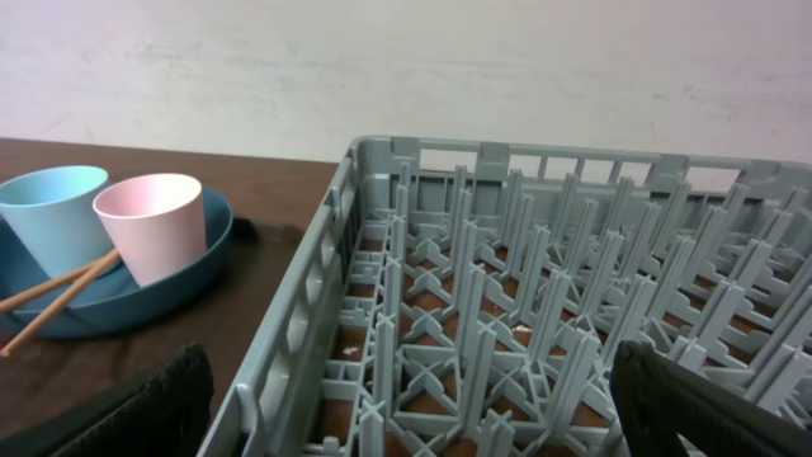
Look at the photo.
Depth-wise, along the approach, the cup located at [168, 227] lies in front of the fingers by 21 cm.
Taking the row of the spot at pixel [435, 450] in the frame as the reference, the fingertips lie above it.
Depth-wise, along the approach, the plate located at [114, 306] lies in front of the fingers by 16 cm.
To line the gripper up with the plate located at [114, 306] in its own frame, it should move 20 cm to the left and 10 cm down.
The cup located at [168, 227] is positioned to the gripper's left.
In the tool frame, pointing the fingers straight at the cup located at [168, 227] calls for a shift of 18 cm to the left and 6 cm down.
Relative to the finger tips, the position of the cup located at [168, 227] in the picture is higher.
